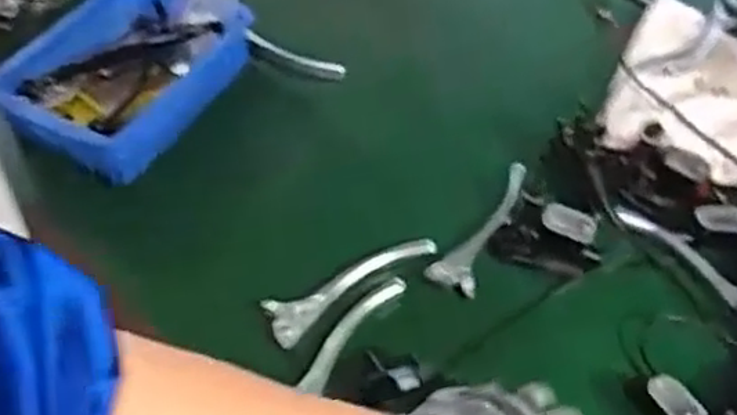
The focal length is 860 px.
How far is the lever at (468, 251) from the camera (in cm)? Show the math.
Edges: (513, 162), (454, 288)
Actual span ≈ 11.7 cm
Span in pixels = sqrt((513 - 454)^2 + (288 - 162)^2) = 139 px
Distance from the camera = focal length * actual span / span in pixels = 860 * 11.7 / 139 = 72.4 cm
